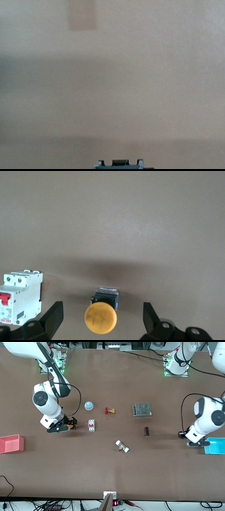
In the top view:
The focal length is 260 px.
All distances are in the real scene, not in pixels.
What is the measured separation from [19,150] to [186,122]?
0.15 meters

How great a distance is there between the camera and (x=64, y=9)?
21.8 cm

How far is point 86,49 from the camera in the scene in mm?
222

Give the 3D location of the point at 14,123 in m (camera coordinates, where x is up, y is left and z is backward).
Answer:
(-0.034, 0.084, -0.235)

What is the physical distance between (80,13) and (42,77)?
2.47 inches

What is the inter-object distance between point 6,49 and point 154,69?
125 mm

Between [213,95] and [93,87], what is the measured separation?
4.06 inches

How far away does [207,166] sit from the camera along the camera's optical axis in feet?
0.75

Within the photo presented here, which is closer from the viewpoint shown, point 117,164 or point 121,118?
point 117,164

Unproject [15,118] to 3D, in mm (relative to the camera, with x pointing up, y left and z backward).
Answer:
(-29, 84, -234)

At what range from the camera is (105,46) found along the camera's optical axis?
0.22 meters

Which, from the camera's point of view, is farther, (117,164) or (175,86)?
(175,86)

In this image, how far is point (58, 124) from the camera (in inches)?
9.16

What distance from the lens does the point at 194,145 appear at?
0.23m

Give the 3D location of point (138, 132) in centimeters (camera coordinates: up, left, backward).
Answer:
(-4.2, -2.3, -22.9)

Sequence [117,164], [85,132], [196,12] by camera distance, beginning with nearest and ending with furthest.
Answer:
1. [117,164]
2. [196,12]
3. [85,132]

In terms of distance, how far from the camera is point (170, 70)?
8.64 inches

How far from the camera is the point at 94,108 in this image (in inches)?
8.99

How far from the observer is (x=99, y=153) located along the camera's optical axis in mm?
234

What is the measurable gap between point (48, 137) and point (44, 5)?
0.11 metres

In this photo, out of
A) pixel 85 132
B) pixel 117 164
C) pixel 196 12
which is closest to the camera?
pixel 117 164

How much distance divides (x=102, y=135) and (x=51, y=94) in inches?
2.22

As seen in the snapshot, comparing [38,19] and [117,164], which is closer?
[117,164]
